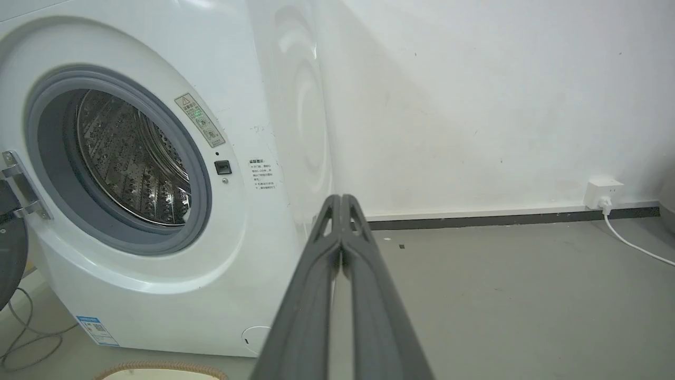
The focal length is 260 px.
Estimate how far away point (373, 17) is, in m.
0.708
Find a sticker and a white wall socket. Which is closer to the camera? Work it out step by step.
Sticker: at (186, 102), depth: about 36.1 cm
White wall socket: at (603, 186), depth: about 80.8 cm
Comparison: 36.1 < 80.8
Closer: sticker
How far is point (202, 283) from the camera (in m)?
0.496
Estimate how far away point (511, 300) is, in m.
0.669
